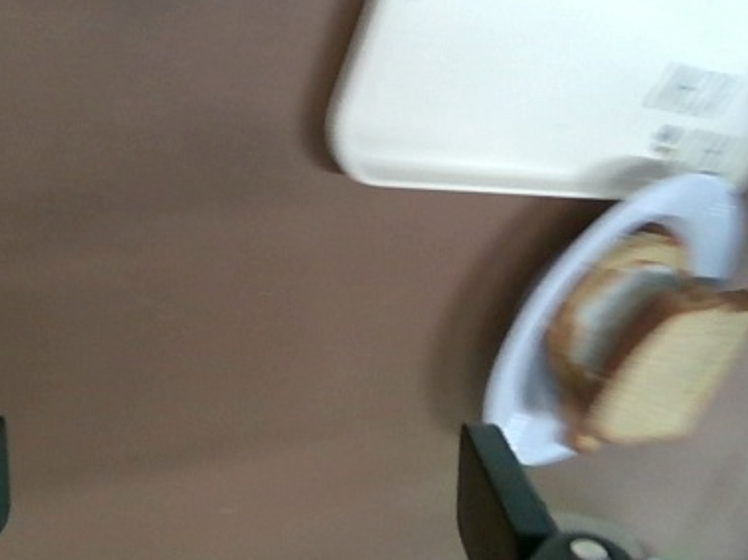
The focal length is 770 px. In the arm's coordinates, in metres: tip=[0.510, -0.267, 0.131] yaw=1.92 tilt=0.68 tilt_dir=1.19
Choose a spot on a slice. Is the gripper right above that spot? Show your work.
Slice: pixel (663, 374)
Spot straight below the gripper: (49, 187)
Error right in the picture ≈ 0.321 m
Error up in the picture ≈ -0.202 m
Picture right, in the arm's axes = (cos(yaw), sin(yaw)) = (cos(1.92), sin(1.92)) = (-0.342, 0.940)
Picture up, in the arm's axes = (-sin(yaw), cos(yaw)) = (-0.940, -0.342)
Move = error right × picture right + error up × picture up = 0.321 × (-0.342, 0.940) + (-0.202) × (-0.940, -0.342) = (0.080, 0.371) m
Target = tip + move = (0.510, -0.267) + (0.080, 0.371) = (0.590, 0.104) m
Distance to move = √(0.080² + 0.371²) = 0.380 m
Lined up (within 0.02 m)? 0.380 ≥ 0.02, so no
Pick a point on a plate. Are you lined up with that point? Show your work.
Plate: pixel (529, 388)
Spot straight below the gripper: (49, 187)
Error right in the picture ≈ 0.265 m
Error up in the picture ≈ -0.226 m
Picture right, in the arm's axes = (cos(yaw), sin(yaw)) = (cos(1.92), sin(1.92)) = (-0.342, 0.940)
Picture up, in the arm's axes = (-sin(yaw), cos(yaw)) = (-0.940, -0.342)
Move = error right × picture right + error up × picture up = 0.265 × (-0.342, 0.940) + (-0.226) × (-0.940, -0.342) = (0.122, 0.326) m
Target = tip + move = (0.510, -0.267) + (0.122, 0.326) = (0.632, 0.059) m
Distance to move = √(0.122² + 0.326²) = 0.348 m
Lined up (within 0.02 m)? 0.348 ≥ 0.02, so no
